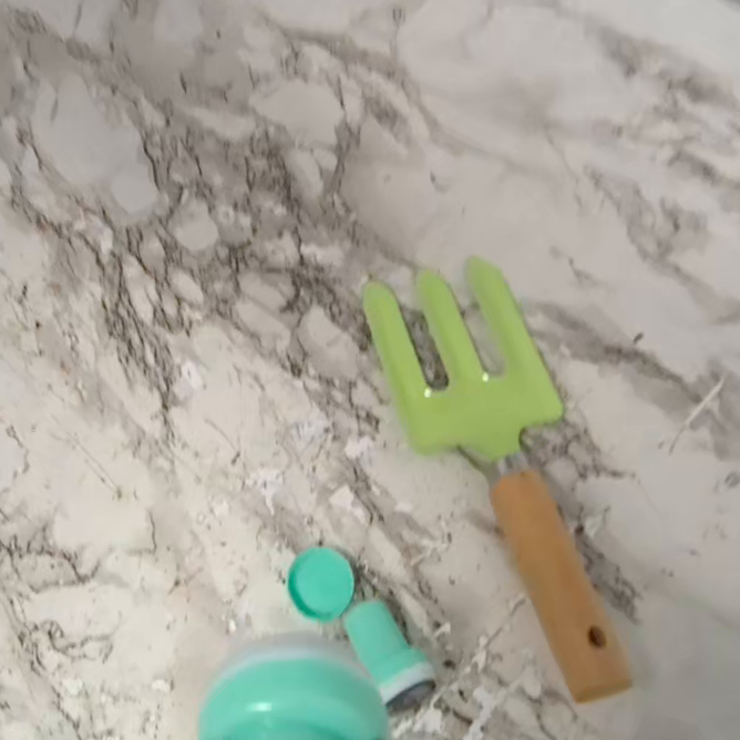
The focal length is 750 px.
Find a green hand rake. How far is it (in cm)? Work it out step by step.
Position in the image: (474, 417)
Opposite edges: (420, 272), (604, 694)
Size in pixels = sqrt((604 - 420)^2 + (694 - 272)^2) = 460 px
True size ≈ 18.5 cm
Depth = focal length * true size / size in pixels = 750 * 18.5 / 460 = 30.2 cm
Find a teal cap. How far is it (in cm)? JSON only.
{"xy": [319, 577], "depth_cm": 29.5}
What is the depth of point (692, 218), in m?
0.377
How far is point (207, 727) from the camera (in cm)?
9.4
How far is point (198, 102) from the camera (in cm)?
42.1
